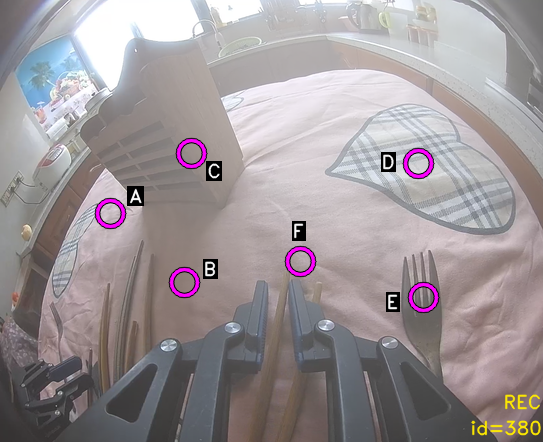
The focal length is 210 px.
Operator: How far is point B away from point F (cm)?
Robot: 8.4 centimeters
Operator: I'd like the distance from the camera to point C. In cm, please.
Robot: 12.9 centimeters
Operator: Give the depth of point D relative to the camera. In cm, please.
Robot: 13.7 centimeters
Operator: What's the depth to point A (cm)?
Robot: 23.5 centimeters
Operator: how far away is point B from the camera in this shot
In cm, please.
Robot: 13.8 centimeters
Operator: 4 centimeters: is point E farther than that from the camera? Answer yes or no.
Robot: yes
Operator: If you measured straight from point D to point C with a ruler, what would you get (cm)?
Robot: 17.7 centimeters
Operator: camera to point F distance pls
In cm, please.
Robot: 12.4 centimeters
